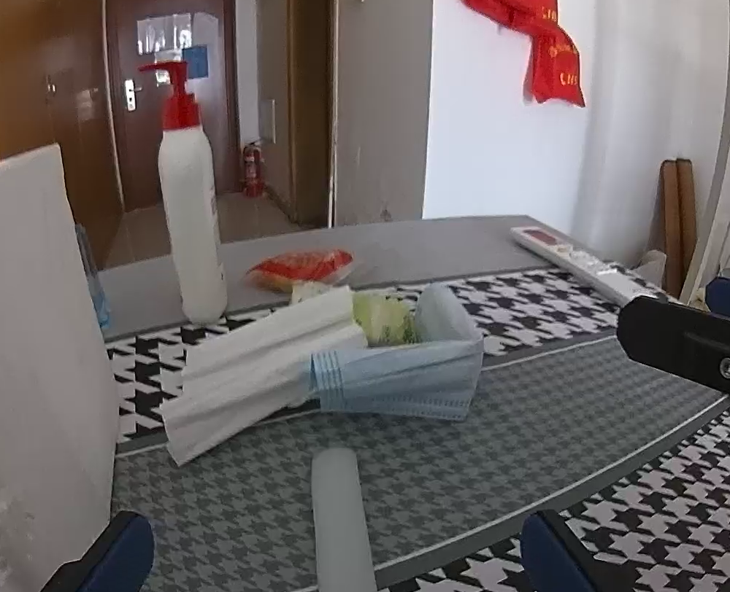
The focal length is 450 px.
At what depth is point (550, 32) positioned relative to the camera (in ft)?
3.959

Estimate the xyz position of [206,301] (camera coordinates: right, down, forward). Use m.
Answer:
(-0.117, 0.002, 0.321)

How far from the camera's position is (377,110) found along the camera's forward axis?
1605 mm

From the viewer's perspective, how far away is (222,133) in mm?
3461

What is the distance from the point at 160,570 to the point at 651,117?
227.4 cm

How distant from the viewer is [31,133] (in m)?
1.208

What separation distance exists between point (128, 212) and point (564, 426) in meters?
3.827

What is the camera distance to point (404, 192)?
1539 millimetres

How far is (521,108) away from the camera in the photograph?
1.402 meters

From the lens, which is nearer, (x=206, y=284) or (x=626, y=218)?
(x=206, y=284)

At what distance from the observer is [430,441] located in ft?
0.753

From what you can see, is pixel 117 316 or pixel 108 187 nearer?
pixel 117 316

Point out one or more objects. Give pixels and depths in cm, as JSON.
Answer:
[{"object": "translucent white tube", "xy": [344, 562], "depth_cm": 15.4}, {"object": "blue pleated face mask", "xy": [398, 380], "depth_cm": 22.5}]

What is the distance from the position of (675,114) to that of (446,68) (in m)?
1.361

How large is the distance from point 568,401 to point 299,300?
19.0cm

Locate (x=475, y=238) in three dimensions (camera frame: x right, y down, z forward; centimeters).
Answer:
(13.1, -7.1, 52.4)

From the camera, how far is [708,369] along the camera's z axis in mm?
90

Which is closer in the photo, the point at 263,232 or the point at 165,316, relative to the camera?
the point at 165,316
